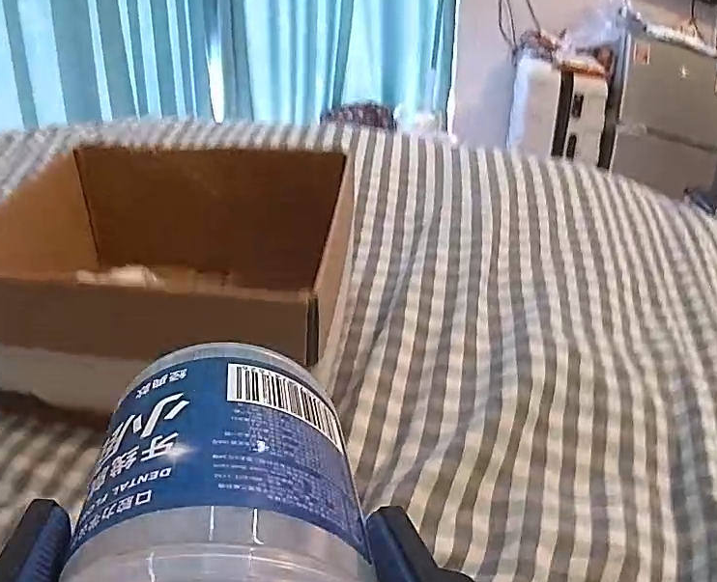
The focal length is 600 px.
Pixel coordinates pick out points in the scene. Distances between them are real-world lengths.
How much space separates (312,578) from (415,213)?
478mm

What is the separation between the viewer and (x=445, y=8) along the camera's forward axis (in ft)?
6.849

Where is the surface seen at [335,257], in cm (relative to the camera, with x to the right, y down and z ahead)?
(-1.2, -1.8, 32.3)

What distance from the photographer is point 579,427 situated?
331mm

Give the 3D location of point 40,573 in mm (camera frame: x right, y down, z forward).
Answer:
(-50, 46, 79)

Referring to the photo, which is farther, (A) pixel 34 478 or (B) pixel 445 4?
(B) pixel 445 4

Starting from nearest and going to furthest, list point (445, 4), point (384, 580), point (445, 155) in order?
point (384, 580)
point (445, 155)
point (445, 4)

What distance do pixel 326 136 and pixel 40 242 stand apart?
0.359m

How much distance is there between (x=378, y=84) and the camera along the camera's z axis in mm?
2358

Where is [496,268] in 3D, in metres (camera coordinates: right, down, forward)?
(0.109, -0.019, 0.463)

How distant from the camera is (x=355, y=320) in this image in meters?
0.420

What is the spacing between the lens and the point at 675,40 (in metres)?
1.602

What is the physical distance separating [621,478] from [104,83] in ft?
5.181

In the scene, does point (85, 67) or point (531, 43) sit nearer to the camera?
point (85, 67)

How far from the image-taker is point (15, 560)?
7.6 cm

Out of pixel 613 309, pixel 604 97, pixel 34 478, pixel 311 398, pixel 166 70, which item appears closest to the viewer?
pixel 311 398

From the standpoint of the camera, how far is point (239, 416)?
4.29 inches

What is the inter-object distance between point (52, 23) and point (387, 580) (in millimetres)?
1484

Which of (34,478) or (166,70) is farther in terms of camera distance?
(166,70)

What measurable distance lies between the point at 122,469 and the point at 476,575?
0.209m

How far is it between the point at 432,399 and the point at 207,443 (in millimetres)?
262

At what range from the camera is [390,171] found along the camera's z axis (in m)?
0.601

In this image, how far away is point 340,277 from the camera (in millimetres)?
351
